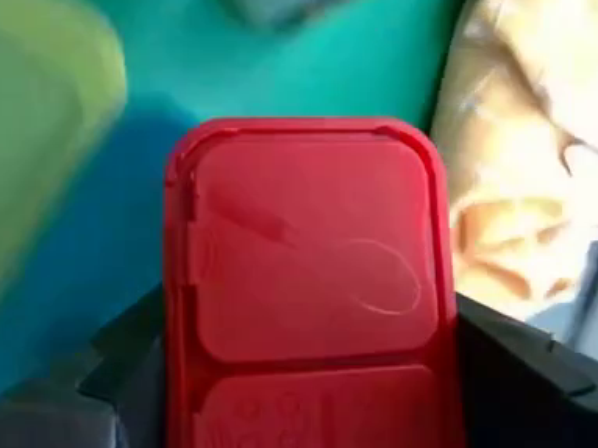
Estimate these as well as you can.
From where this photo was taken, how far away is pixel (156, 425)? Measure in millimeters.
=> 78 mm
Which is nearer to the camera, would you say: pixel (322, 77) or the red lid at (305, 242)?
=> The red lid at (305, 242)
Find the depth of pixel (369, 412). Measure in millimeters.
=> 81 mm
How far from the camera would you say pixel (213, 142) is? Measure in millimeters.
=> 81 mm
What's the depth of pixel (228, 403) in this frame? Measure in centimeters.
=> 7.6 cm
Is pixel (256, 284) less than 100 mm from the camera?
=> Yes
